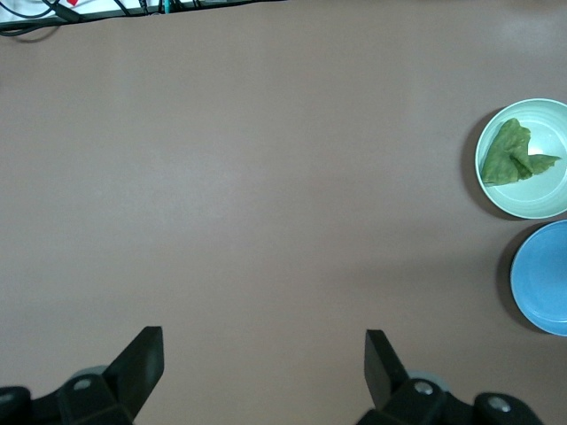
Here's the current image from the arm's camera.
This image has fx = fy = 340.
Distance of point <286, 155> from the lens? ~60.4 cm.
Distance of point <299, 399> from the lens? ~61.6 cm.
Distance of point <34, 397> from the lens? ~63.3 cm.
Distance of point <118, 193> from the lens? ~61.6 cm.
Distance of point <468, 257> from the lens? ~59.9 cm.
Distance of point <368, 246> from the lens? ~60.4 cm.
